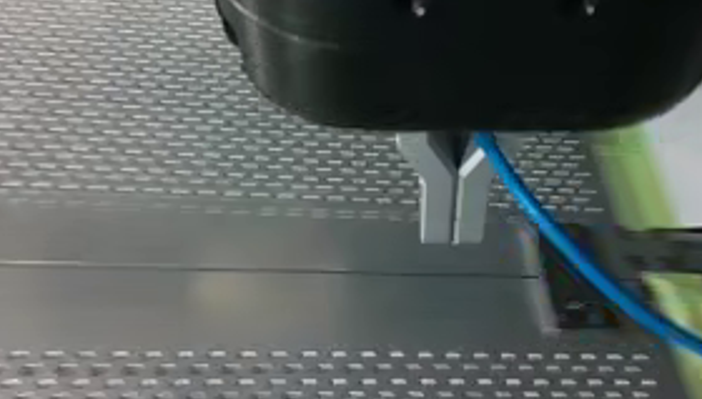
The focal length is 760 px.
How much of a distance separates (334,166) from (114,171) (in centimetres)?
17.1

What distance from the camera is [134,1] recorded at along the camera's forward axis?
0.74 m

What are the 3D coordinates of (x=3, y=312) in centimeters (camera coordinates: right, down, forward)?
(-22.4, 7.3, 51.2)

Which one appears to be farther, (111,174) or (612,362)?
(111,174)

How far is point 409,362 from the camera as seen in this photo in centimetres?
52.0

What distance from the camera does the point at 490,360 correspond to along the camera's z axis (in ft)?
1.73

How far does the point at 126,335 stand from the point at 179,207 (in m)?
0.11

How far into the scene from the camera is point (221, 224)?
0.58 metres

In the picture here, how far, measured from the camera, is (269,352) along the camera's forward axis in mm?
513

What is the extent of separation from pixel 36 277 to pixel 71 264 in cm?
2.3

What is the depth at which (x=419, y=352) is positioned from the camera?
20.71 inches

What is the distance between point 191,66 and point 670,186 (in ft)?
1.44

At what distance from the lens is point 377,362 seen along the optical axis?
1.699 ft

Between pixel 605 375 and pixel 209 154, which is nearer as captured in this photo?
pixel 605 375

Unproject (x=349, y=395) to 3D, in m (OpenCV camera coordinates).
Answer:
(-0.001, 0.128, 0.501)

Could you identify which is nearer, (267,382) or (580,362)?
(267,382)

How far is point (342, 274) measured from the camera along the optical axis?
1.842 ft

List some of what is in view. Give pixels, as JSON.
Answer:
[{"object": "cable", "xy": [610, 297]}]
